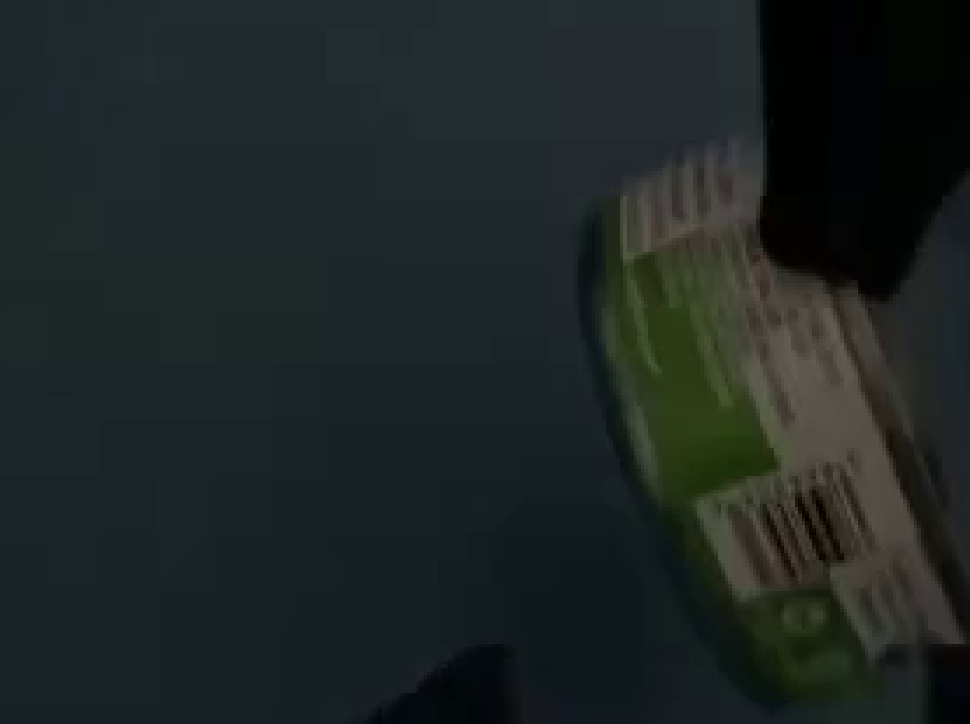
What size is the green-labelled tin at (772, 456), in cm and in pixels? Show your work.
True size: about 7.0 cm
Endpoints: (665, 168), (860, 692)
Size in pixels = sqrt((860 - 665)^2 + (692 - 168)^2) = 559 px
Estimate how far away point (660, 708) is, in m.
0.214
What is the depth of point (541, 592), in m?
0.216
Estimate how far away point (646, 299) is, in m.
0.132
